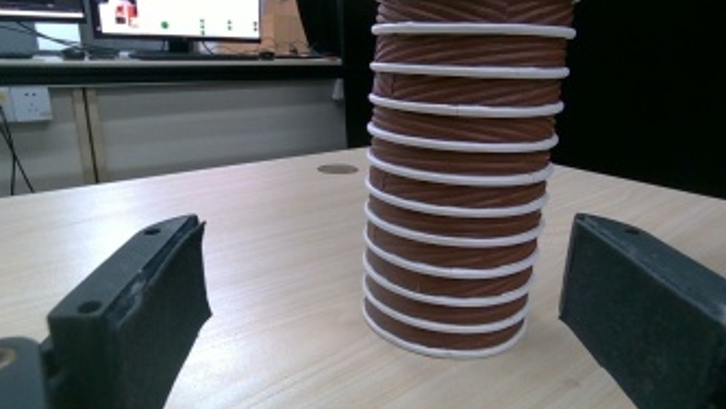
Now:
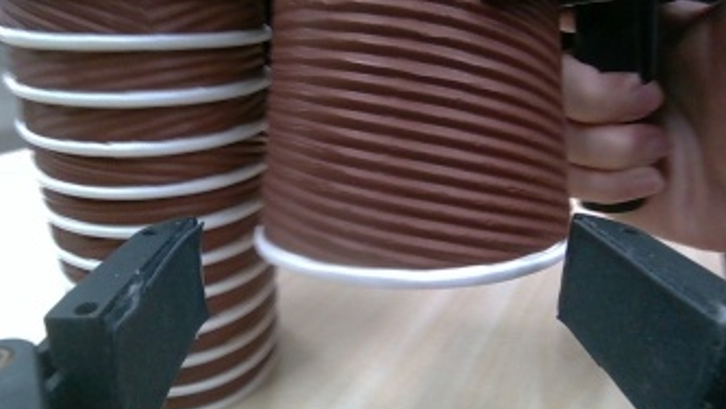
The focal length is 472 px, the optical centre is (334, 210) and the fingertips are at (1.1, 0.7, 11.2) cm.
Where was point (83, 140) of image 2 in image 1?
[435, 102]
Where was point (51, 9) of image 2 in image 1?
[437, 6]
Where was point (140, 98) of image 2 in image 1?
[490, 71]
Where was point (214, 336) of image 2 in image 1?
[485, 286]
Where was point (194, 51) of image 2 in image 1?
[535, 37]
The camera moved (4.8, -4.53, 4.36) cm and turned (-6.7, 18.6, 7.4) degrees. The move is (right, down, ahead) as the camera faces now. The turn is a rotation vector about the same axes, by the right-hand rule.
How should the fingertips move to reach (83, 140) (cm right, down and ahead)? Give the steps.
Same point in image 1: (435, 102)
Lens distortion: small
With the camera's turn undone = (435, 102) rotated by (6.7, -18.6, -7.4) degrees = (262, 41)
Parallax in x = 262 - 83 = 179 px
Pixels from centre = 262 - 334 = -72 px
Depth = (focal length · move right - pixels from centre · move ahead) / parallax = (472 · 4.8 - (-72) · 4.36) / 179 = (2265.6 - (-313.92)) / 179 = 2579.52 / 179 = 14.4 cm
Right of the camera = (x - centre x) · depth / focal length = (83 - 334) · 14.4 / 472 = -7.7 cm
Down from the camera = (y - centre y) · depth / focal length = (140 - 210) · 14.4 / 472 = -2.1 cm
From the fingertips = (right, down, depth) - fingertips = (-7.7, -2.1, 14.4) - (1.1, 0.7, 11.2) = (-8.8, -2.8, 3.2) cm
If I closed now, would that point be between the fingertips? no
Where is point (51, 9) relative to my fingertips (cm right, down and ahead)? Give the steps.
Same point in image 1: (437, 6)
Lens distortion: small
With the camera's turn undone = (437, 6) rotated by (6.7, -18.6, -7.4) degrees = (251, -64)
Parallax in x = 251 - 51 = 200 px
Pixels from centre = 251 - 334 = -83 px
Depth = (focal length · move right - pixels from centre · move ahead) / parallax = (472 · 4.8 - (-83) · 4.36) / 200 = (2265.6 - (-361.88)) / 200 = 2627.48 / 200 = 13.1 cm
Right of the camera = (x - centre x) · depth / focal length = (51 - 334) · 13.1 / 472 = -7.9 cm
Down from the camera = (y - centre y) · depth / focal length = (9 - 210) · 13.1 / 472 = -5.6 cm
From the fingertips = (right, down, depth) - fingertips = (-7.9, -5.6, 13.1) - (1.1, 0.7, 11.2) = (-9.0, -6.3, 1.9) cm
If I closed now, would that point be between the fingertips? no
